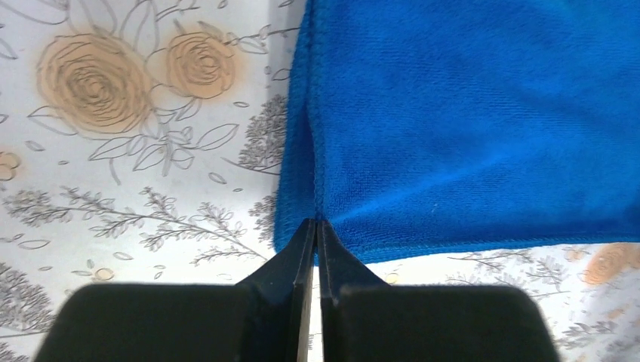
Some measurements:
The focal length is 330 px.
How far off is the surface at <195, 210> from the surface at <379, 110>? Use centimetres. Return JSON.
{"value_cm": 10.1}

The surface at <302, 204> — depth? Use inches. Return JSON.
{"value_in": 6.3}

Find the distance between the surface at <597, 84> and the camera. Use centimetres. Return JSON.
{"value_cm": 17.8}

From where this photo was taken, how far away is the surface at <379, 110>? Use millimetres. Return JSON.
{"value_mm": 154}

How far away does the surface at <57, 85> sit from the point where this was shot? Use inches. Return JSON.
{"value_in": 4.9}

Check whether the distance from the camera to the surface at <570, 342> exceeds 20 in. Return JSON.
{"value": false}

